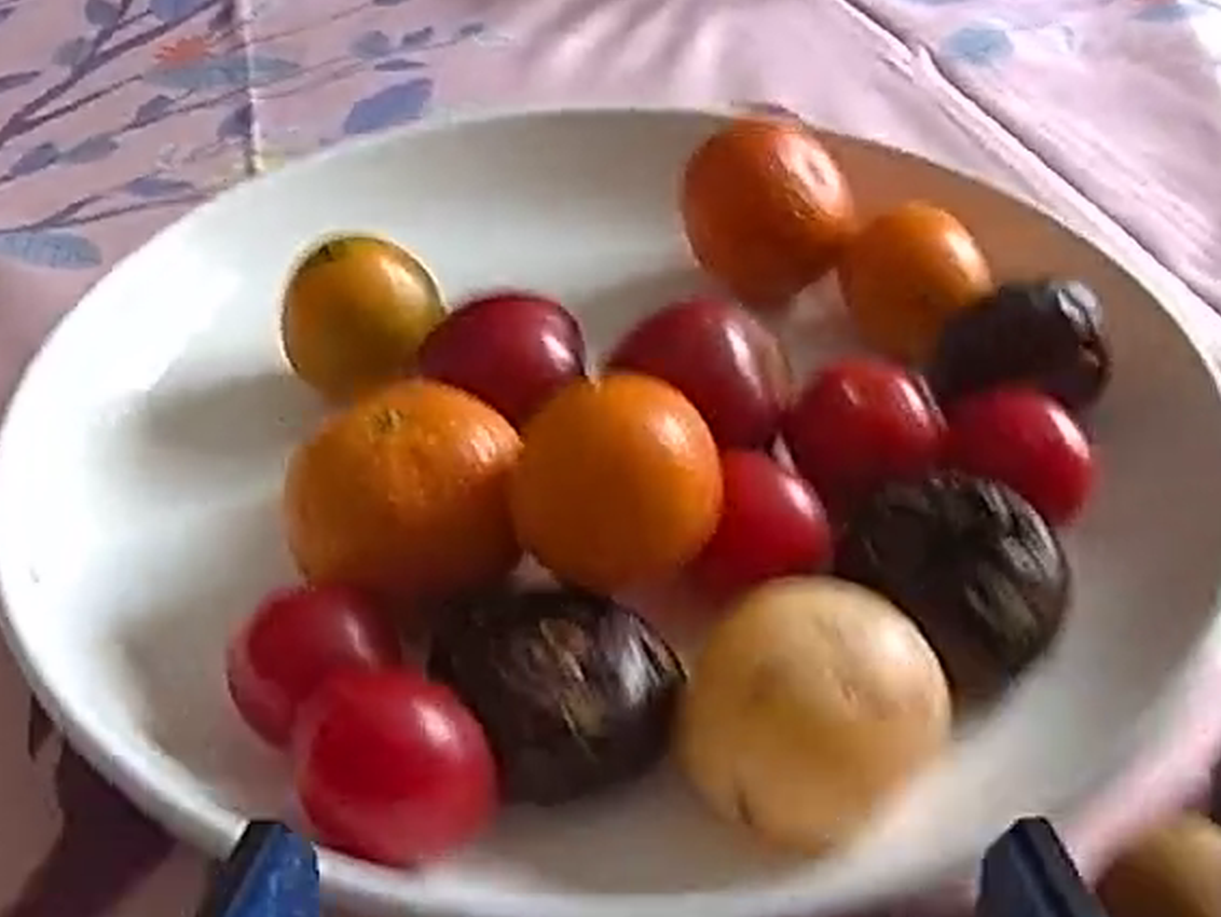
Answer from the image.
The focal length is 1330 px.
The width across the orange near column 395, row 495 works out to 40mm.
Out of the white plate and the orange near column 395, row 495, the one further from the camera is the white plate.
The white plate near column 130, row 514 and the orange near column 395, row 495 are 77mm apart.
